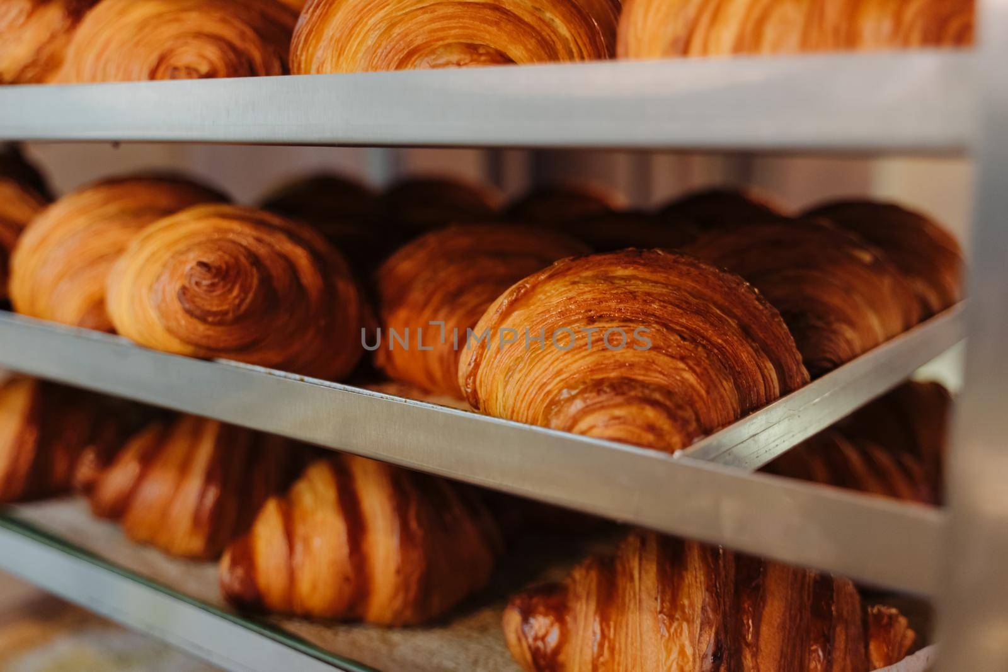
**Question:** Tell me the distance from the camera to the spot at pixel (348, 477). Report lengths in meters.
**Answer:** 0.533

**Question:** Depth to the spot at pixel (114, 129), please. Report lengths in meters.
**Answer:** 0.445

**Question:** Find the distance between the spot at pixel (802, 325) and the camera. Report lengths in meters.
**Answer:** 0.463

